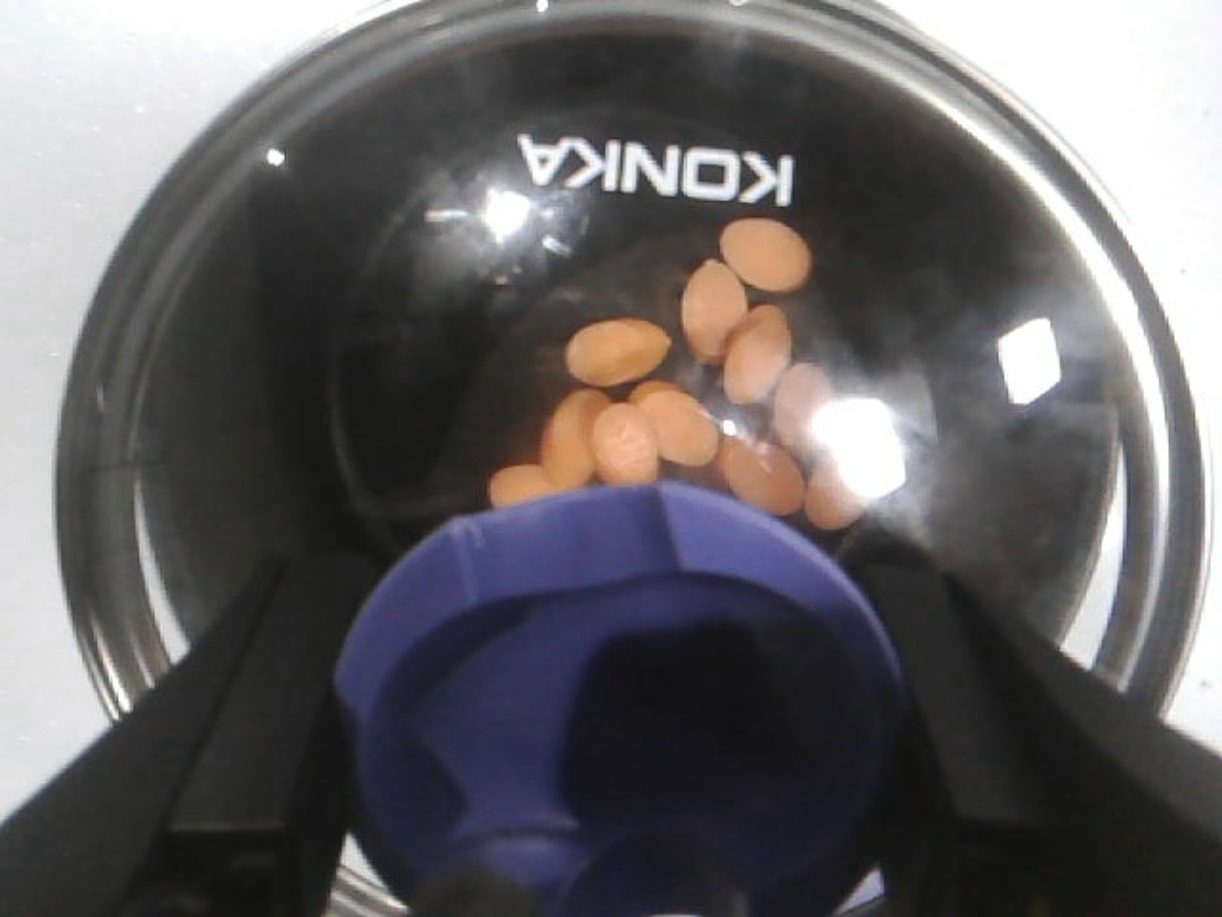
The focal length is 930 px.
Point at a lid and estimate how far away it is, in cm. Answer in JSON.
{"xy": [350, 314], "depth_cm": 23.5}
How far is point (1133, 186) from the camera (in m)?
0.24
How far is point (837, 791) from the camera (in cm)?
8.6
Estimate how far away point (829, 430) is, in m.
0.25
